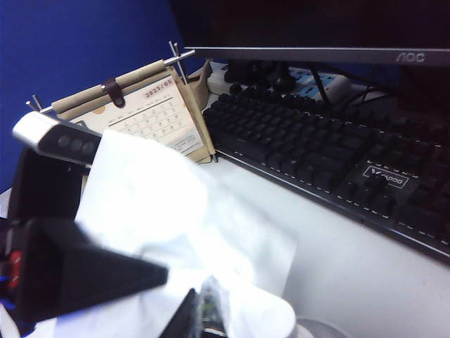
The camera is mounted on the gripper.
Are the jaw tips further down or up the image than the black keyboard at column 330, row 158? The jaw tips are further down in the image.
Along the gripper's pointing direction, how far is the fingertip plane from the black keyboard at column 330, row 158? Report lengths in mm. Roughly 254 mm ahead of the tips.
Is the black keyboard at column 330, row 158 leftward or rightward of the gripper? right
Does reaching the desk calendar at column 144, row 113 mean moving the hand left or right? Left, I think.
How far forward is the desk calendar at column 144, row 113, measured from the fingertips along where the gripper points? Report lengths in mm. Approx. 356 mm.
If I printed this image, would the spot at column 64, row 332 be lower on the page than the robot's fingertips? Yes.
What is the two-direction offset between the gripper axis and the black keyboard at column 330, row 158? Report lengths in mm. It's 118 mm right and 98 mm down.
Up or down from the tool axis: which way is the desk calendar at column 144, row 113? The gripper should go down.
